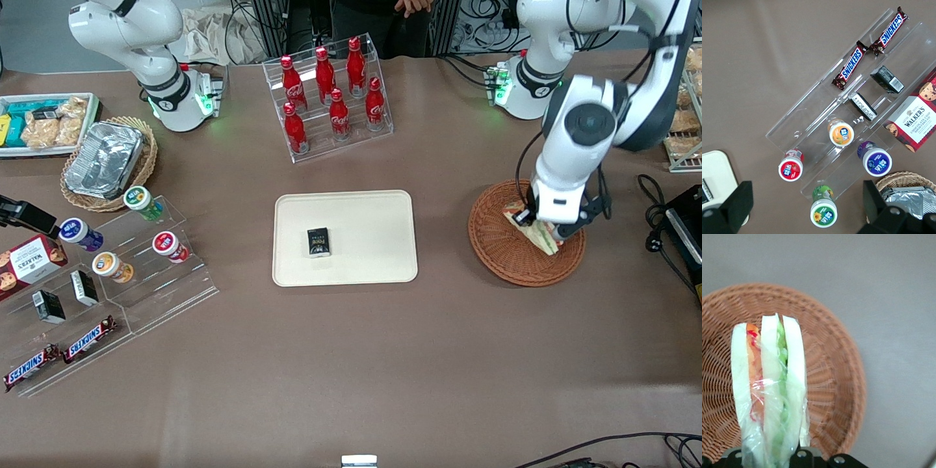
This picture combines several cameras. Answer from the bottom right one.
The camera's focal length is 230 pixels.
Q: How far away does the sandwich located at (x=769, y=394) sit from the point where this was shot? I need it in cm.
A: 12.9cm.
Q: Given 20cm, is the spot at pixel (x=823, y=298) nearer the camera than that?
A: Nope.
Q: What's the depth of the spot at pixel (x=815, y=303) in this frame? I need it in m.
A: 0.298m.
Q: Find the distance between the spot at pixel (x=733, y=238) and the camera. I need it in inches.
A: 13.6in.
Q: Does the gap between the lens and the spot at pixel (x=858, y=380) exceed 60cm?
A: Nope.
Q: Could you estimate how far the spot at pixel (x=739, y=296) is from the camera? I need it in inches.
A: 11.9in.
